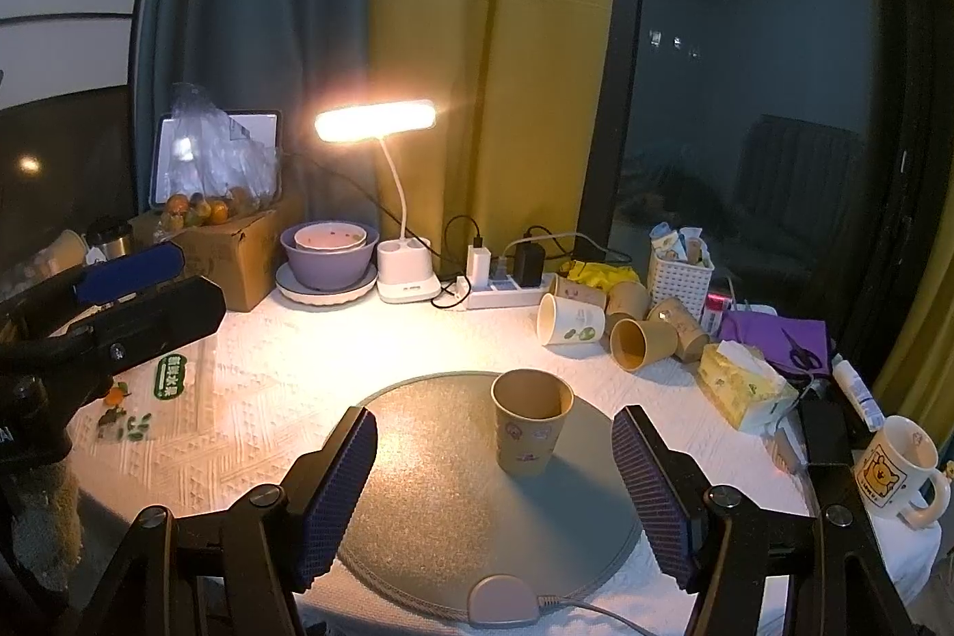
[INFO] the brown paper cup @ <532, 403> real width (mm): 56
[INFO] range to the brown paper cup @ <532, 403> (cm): 39.3
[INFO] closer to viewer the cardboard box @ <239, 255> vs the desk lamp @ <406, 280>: cardboard box
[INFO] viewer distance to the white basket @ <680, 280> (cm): 62.5
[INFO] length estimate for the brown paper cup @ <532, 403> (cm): 9.9
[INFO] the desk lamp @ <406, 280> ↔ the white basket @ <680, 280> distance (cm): 44.6
